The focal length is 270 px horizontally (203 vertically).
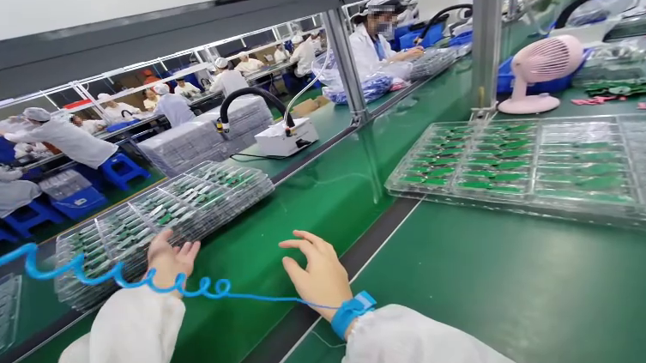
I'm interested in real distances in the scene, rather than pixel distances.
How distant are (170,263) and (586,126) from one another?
0.82 m

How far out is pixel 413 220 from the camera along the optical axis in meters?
0.50

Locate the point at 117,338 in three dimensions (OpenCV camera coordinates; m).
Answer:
(-0.201, 0.207, 0.235)

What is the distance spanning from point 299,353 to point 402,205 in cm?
35.3

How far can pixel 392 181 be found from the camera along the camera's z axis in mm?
564

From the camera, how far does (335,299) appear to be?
0.34 meters

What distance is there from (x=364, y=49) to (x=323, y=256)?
2.02 meters

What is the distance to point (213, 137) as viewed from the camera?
197.4cm

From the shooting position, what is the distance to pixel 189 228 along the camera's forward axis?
54.4cm

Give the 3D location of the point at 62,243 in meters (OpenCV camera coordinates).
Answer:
(-0.665, 0.215, 0.579)

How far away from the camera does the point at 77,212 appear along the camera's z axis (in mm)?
2775

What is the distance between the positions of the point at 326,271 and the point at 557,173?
0.43 m

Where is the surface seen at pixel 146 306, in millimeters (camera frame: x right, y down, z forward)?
(-199, 189, 275)

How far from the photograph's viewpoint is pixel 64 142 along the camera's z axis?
274.7 cm

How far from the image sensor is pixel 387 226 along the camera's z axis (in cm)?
50.0

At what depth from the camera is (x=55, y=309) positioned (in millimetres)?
461
